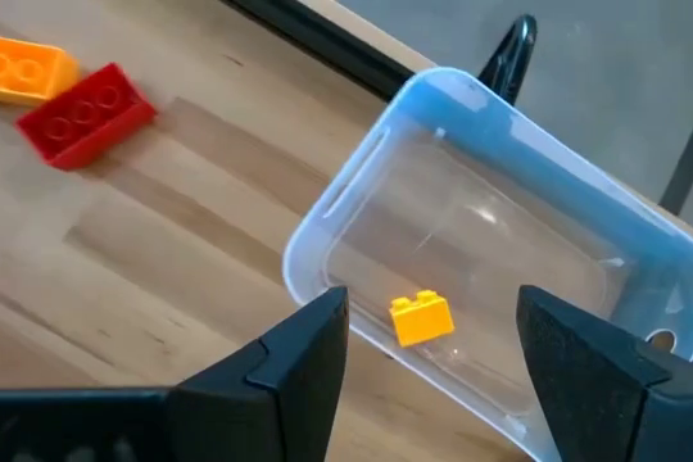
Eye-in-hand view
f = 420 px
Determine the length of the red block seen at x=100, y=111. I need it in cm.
6.4 cm
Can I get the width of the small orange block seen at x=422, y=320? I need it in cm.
3.2 cm
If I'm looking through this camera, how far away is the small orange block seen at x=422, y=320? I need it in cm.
23.7 cm
